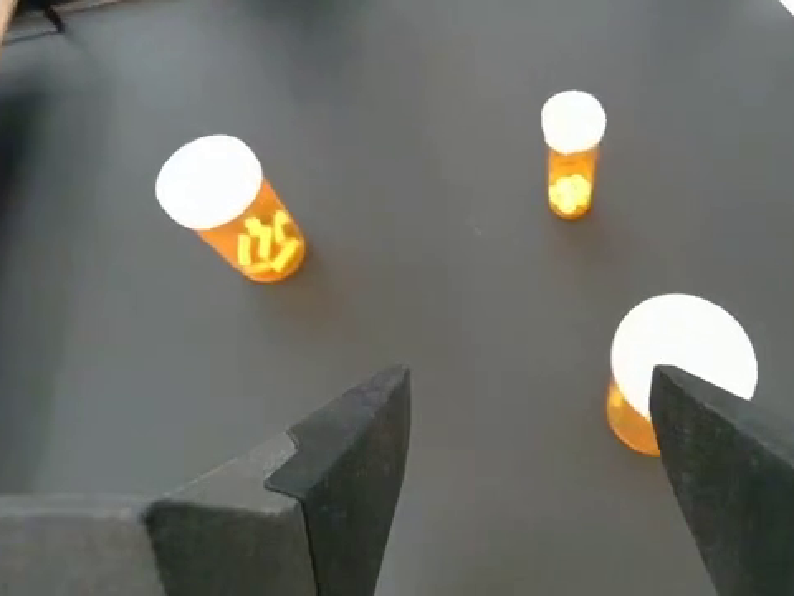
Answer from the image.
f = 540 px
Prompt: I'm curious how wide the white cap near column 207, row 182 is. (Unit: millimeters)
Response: 45 millimeters

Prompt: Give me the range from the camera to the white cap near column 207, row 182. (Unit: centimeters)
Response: 23.8 centimeters

